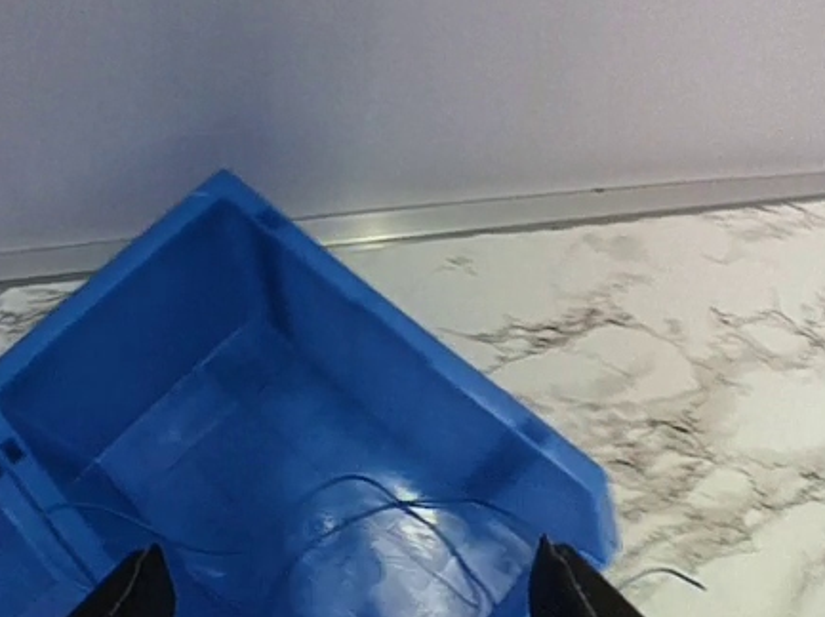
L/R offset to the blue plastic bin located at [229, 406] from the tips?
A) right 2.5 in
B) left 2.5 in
B
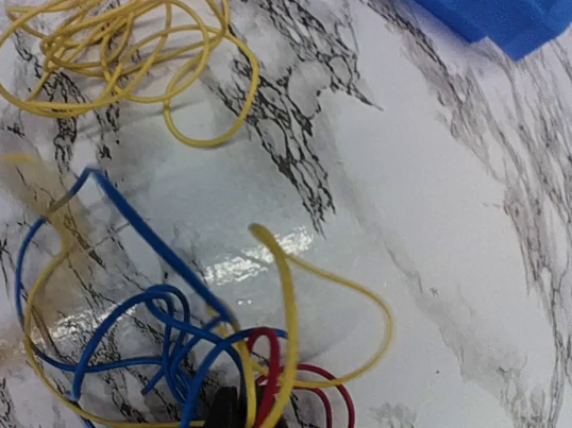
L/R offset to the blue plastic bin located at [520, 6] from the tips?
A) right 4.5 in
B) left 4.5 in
A
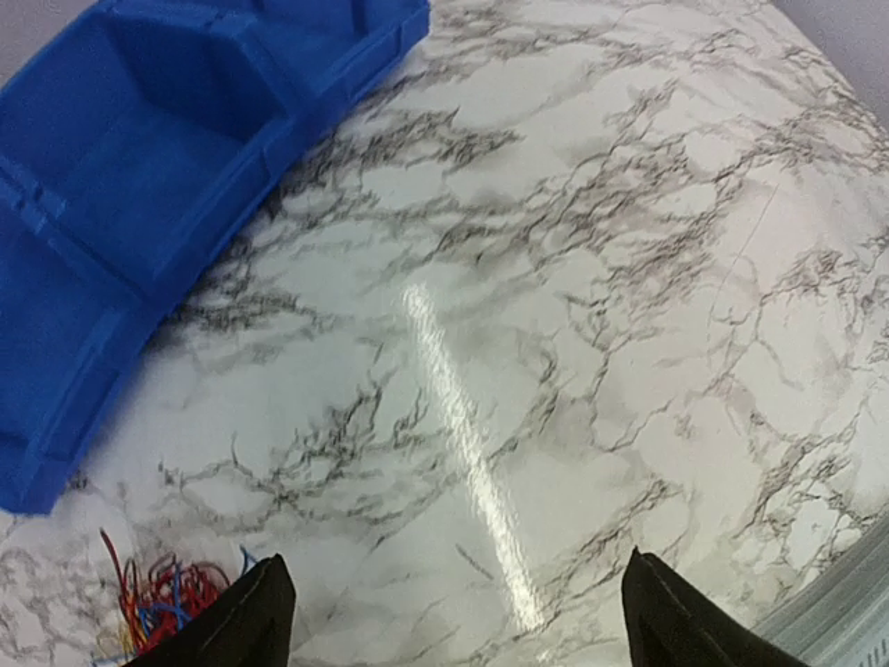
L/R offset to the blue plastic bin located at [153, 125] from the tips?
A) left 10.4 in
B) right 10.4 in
A
